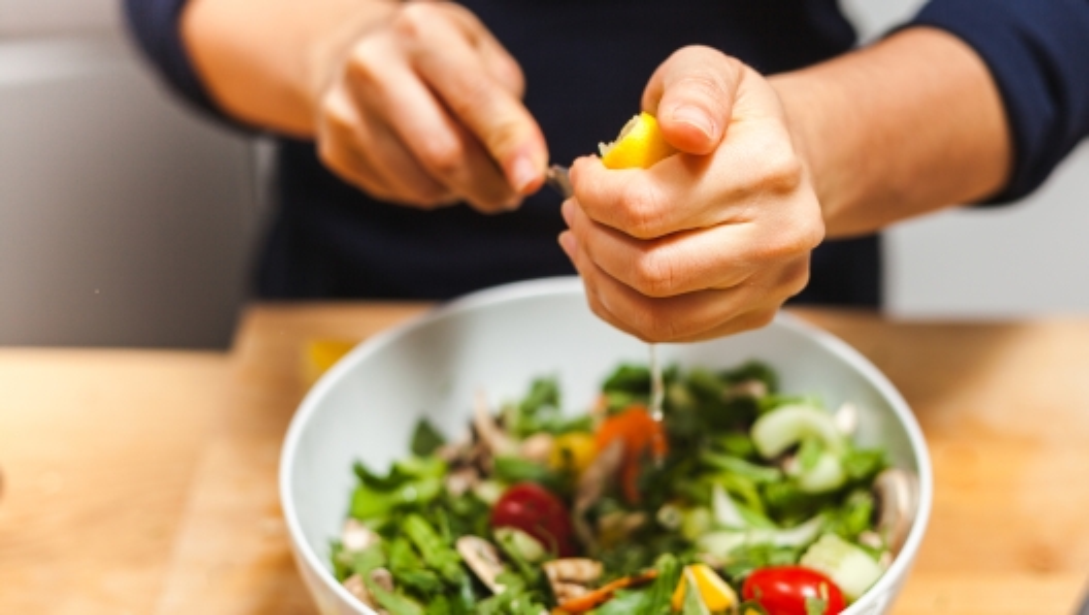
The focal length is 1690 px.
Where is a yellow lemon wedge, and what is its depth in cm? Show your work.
Location: (636, 145)
Opposite edges: (603, 159), (661, 135)
Apparent span = sqrt((661 - 603)**2 + (159 - 135)**2) = 63 px
True span ~ 2.1 cm
Distance = focal length * true span / apparent span = 1690 * 2.1 / 63 = 56.3 cm
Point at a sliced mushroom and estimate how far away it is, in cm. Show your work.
Location: (595, 488)
Opposite edges: (576, 533), (617, 438)
Apparent span = sqrt((617 - 576)**2 + (533 - 438)**2) = 103 px
True span ~ 4.6 cm
Distance = focal length * true span / apparent span = 1690 * 4.6 / 103 = 75.5 cm
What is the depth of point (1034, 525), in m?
0.767
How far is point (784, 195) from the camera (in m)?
0.579
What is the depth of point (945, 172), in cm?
78.6
